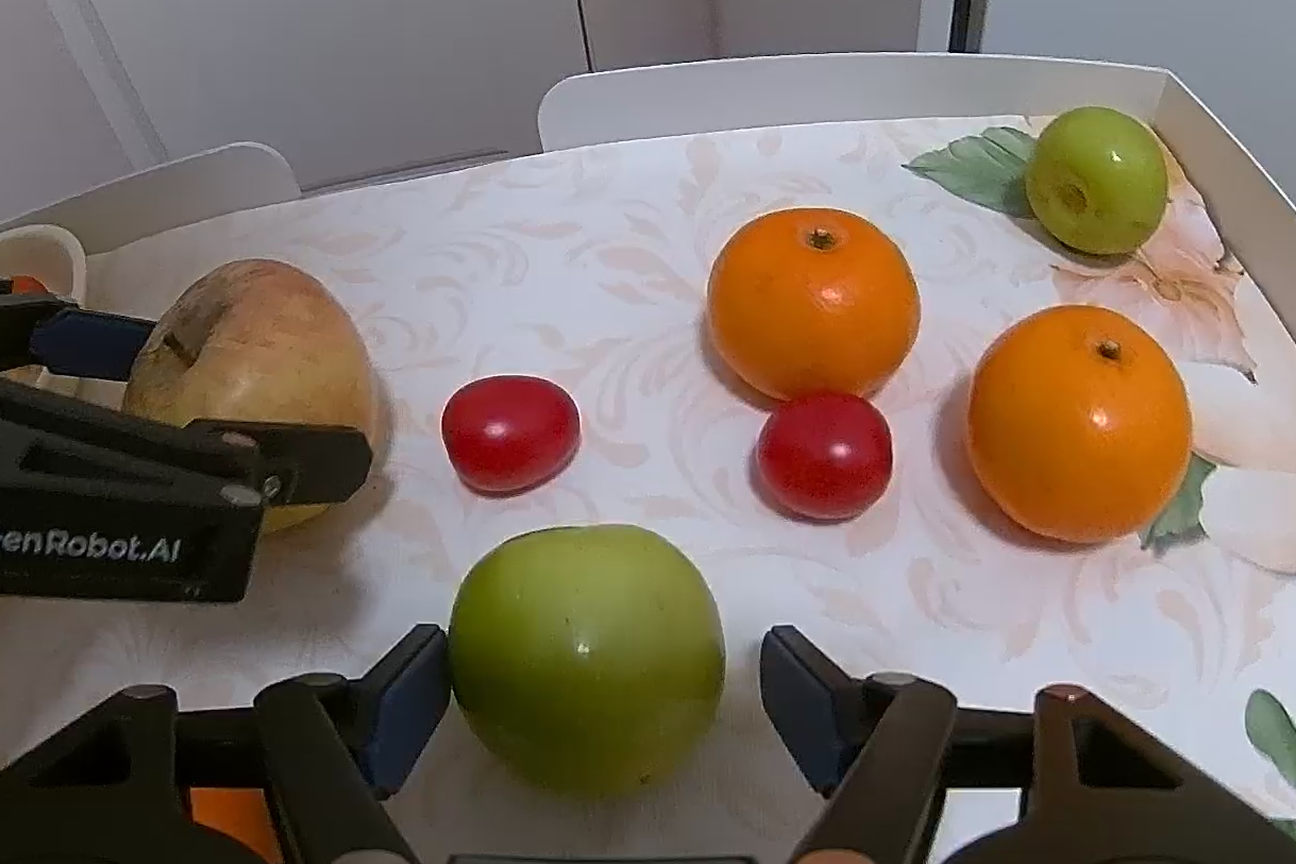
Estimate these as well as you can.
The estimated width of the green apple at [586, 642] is 47 mm.
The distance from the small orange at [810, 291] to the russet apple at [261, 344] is 134 mm.
